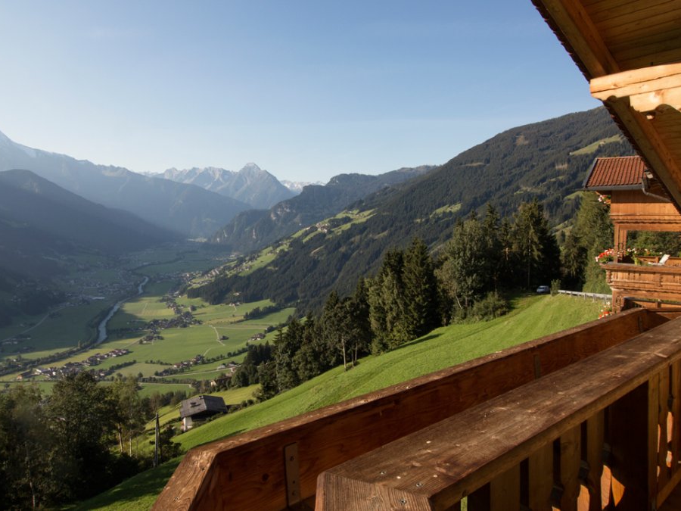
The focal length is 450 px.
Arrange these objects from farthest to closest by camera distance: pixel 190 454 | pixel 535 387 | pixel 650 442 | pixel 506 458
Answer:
pixel 650 442
pixel 535 387
pixel 190 454
pixel 506 458

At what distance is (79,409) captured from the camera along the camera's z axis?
33.8 metres

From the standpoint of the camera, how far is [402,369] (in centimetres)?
2644

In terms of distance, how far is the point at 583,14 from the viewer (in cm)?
462

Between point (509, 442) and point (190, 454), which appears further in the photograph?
point (190, 454)

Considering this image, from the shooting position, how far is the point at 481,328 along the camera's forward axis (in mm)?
32394

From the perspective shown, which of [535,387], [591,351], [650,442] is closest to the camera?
[535,387]

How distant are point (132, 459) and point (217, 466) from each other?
138ft

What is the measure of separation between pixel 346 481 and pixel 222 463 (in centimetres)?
62

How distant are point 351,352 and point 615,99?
150 feet

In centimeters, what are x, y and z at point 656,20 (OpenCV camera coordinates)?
(309, -231, 474)

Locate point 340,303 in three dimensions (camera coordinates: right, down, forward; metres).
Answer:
(-0.17, 5.25, 49.05)

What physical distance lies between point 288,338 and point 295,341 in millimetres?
963

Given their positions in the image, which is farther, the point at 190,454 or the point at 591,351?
the point at 591,351

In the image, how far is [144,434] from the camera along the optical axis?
47.1 m

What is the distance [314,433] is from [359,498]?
79cm

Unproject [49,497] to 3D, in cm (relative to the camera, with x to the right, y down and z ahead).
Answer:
(-2086, 1737, 3069)

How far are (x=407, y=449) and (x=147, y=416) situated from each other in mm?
57669

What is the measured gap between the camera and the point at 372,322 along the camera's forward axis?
47.2m

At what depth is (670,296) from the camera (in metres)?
14.6

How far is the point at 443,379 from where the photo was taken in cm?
234

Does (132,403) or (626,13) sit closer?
(626,13)

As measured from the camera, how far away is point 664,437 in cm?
273
